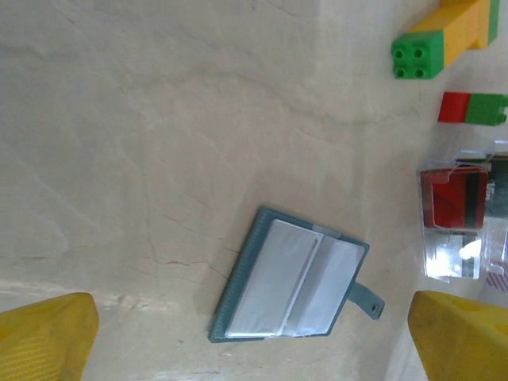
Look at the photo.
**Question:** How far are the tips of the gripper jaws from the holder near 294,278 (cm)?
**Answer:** approx 16.7 centimetres

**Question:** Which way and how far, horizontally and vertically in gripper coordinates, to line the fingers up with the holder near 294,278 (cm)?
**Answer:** In the end effector's frame, pointing the fingers straight at the holder near 294,278 calls for a shift of 3.6 centimetres to the right and 10.1 centimetres down.

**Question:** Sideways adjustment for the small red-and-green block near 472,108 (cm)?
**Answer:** 23.3 centimetres to the right, more or less.

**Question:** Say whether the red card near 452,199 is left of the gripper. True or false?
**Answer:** false

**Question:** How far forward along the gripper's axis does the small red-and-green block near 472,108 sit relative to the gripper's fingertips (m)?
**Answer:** Roughly 0.260 metres ahead of the tips.

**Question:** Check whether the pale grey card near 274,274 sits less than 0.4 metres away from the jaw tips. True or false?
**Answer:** true

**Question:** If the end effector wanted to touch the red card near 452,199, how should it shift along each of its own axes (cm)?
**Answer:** Using the gripper's own axes, the move from the fingertips to the red card near 452,199 is 22.6 centimetres to the right, 8.6 centimetres down and 23.6 centimetres forward.

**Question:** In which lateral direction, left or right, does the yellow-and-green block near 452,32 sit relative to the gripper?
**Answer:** Right for the yellow-and-green block near 452,32.

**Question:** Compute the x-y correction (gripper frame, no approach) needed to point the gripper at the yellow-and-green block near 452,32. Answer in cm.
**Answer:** Move 16.2 centimetres to the right and 7.8 centimetres up.

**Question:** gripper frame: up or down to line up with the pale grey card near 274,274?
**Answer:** In the gripper's own frame, pointing straight at the pale grey card near 274,274 requires the gripper to move down.

